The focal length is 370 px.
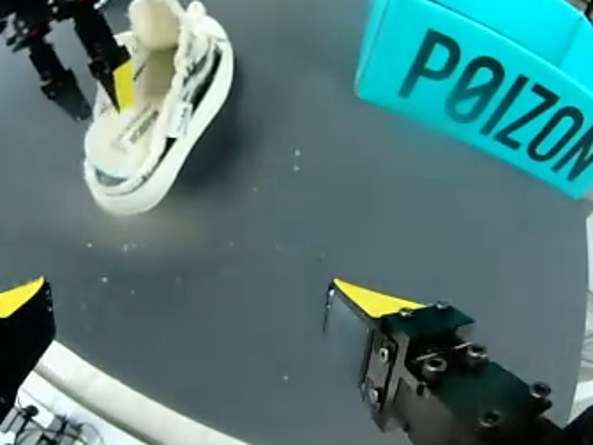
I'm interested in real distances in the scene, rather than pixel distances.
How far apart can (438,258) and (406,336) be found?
313 millimetres

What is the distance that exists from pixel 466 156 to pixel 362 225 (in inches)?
7.29

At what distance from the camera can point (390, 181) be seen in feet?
1.299

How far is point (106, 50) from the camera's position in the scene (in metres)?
0.230

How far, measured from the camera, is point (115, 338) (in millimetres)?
277

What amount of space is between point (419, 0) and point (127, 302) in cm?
38.8

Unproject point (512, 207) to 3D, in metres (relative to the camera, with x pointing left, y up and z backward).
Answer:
(-0.280, 0.005, -0.419)

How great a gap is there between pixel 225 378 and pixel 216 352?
2.4 centimetres

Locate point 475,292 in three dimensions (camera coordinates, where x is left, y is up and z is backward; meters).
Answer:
(-0.195, -0.079, -0.363)

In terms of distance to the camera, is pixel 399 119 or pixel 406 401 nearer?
pixel 406 401

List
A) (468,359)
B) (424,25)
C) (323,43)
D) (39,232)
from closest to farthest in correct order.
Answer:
(468,359) < (39,232) < (424,25) < (323,43)

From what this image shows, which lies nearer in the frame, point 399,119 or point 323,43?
point 399,119

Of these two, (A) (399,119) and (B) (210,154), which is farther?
(A) (399,119)

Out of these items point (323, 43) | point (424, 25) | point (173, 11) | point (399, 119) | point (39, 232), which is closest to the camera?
point (173, 11)

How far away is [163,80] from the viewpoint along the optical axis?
313 millimetres

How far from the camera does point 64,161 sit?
12.91 inches

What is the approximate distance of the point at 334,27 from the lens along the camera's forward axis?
0.498 m

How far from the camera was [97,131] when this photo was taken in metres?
0.284

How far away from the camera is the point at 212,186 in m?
0.352

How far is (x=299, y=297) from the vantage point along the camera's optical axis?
1.070ft

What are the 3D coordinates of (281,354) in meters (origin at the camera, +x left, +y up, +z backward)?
(0.008, -0.111, -0.303)

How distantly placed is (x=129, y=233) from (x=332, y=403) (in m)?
0.237

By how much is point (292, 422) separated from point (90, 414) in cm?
74.9
